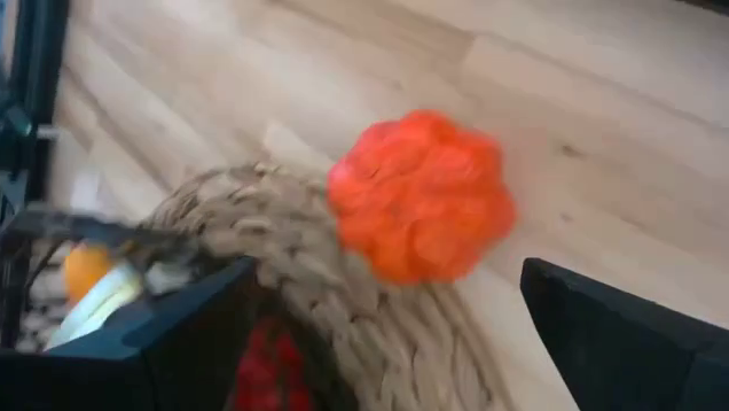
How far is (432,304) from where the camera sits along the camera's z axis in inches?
7.69

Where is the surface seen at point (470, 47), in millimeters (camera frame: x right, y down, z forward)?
(53, -78, 185)

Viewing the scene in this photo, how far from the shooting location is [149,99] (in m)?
0.334

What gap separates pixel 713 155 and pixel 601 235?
0.158 ft

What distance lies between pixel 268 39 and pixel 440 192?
180mm

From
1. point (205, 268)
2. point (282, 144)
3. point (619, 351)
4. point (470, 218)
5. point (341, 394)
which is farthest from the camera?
point (282, 144)

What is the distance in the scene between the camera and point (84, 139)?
40.7cm

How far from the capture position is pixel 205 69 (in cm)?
29.0

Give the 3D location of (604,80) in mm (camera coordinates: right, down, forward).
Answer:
(102, -53, 158)

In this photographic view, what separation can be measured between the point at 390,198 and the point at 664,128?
11.3cm

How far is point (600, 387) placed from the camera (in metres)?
0.079

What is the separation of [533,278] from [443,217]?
0.048 m

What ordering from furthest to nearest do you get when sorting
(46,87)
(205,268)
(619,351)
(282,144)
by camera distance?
1. (46,87)
2. (282,144)
3. (205,268)
4. (619,351)

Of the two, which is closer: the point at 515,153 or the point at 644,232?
the point at 644,232

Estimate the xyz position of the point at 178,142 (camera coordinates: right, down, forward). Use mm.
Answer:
(-159, -53, 316)

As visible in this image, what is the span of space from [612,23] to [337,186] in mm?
134

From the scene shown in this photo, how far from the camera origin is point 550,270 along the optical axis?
0.096m

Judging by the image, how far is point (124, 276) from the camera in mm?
164

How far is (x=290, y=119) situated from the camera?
24.8 cm

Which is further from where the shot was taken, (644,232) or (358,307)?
(358,307)

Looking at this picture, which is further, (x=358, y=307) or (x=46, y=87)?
(x=46, y=87)

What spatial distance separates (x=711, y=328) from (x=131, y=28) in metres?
0.434

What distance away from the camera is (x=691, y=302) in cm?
14.6
